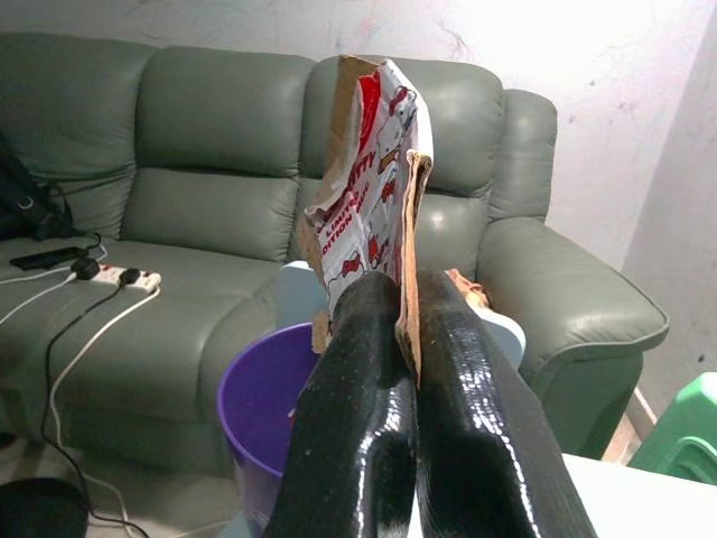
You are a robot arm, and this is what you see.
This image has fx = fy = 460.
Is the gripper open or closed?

Closed on an object

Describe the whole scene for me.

A black two-fingered gripper holds up a torn piece of cardboard with a red, white and grey print, near a purple bin. Behind it is a large grey-green sofa with a power strip and cables on the seat, against a marked, pale wall. Part of a green plastic object shows at the right edge.

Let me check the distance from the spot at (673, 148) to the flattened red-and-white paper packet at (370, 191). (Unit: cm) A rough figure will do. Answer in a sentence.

They're about 156 cm apart.

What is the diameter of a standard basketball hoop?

A standard basketball hoop is 18 inches, or about 46 cm, across on the inside.

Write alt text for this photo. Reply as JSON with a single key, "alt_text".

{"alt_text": "A black gripper holds a torn piece of printed cardboard in front of a grey-green sofa, with a purple bin below."}

